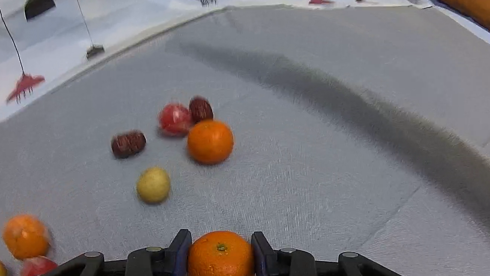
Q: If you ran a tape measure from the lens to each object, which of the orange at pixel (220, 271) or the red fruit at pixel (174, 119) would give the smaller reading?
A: the orange
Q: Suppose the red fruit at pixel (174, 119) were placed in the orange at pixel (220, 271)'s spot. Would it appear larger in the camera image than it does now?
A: yes
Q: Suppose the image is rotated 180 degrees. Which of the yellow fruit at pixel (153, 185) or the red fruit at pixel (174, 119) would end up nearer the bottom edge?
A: the red fruit
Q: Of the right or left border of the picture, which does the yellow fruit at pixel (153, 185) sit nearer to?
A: left
